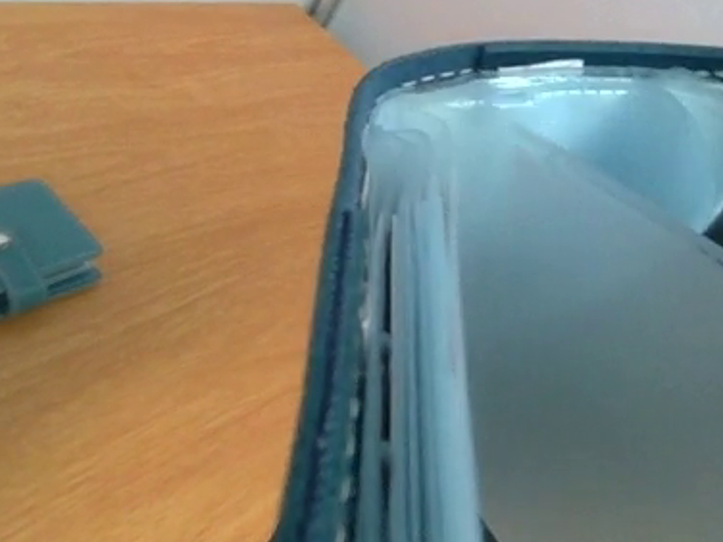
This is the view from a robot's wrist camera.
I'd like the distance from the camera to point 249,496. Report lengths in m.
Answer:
0.395
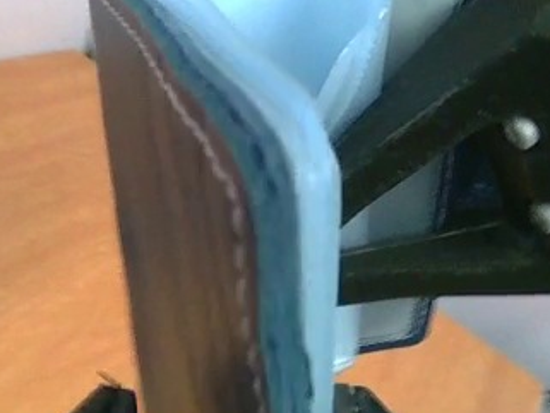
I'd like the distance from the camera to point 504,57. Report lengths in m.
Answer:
0.110
